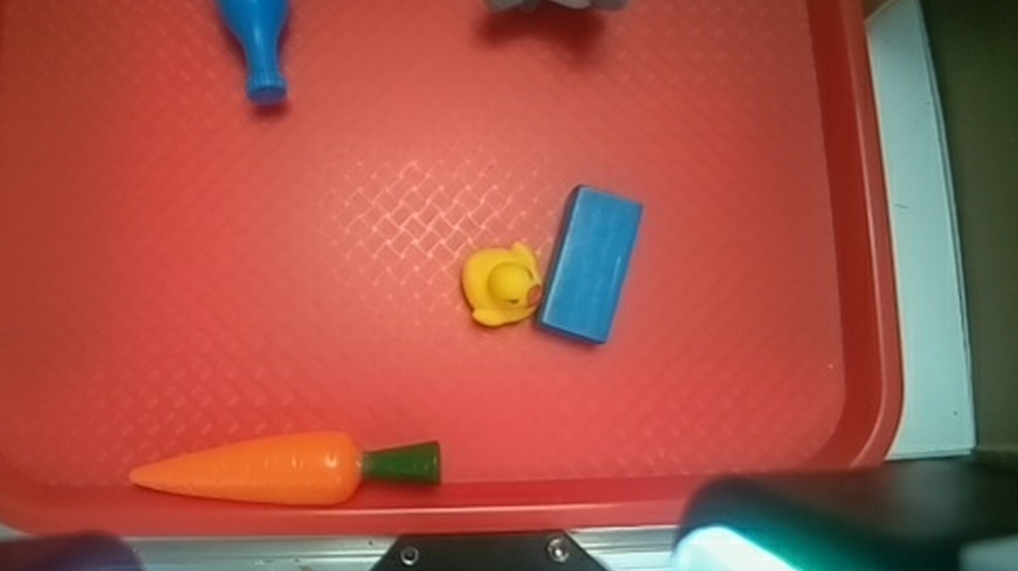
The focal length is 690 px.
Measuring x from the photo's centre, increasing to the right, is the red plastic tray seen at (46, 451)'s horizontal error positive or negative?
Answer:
negative
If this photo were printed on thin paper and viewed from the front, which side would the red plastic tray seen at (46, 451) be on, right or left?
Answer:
left
